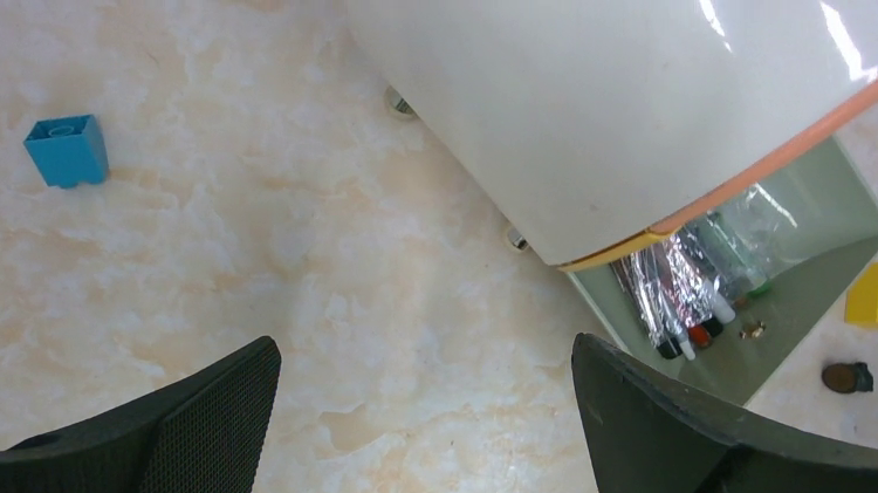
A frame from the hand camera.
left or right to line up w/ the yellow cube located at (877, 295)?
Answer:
The yellow cube located at (877, 295)? right.
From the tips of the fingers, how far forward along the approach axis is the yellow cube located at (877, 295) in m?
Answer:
0.165 m in the pointing direction.
